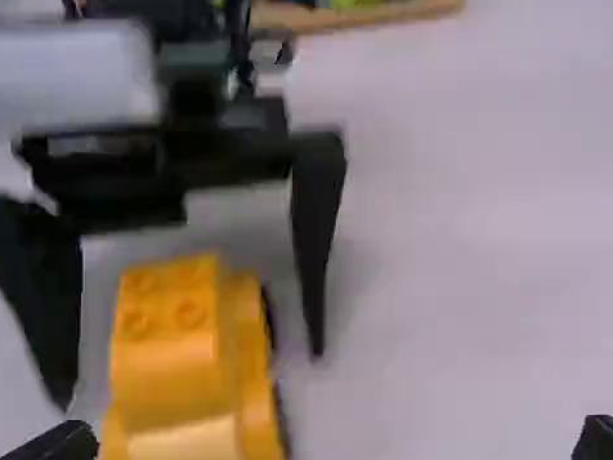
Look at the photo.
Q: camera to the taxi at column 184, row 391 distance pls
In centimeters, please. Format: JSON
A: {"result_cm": 15.0}
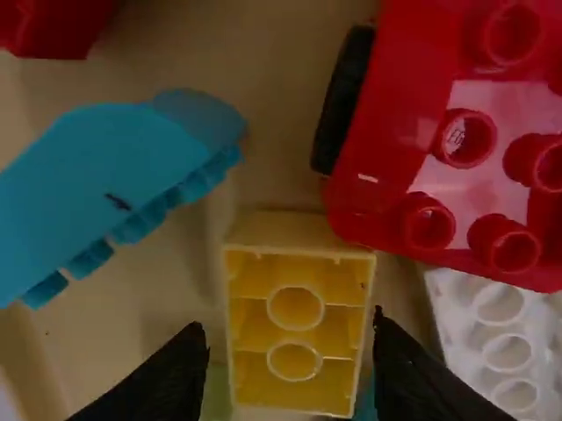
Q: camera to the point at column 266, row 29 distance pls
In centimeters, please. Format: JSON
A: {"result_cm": 7.5}
